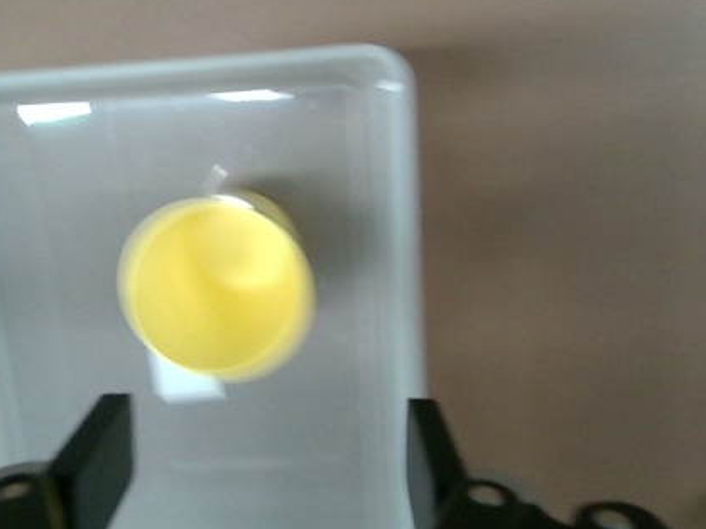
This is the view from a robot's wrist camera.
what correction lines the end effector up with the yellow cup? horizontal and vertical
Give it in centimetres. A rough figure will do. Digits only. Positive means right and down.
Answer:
-4, -1
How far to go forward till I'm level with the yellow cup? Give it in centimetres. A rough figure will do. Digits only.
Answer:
18
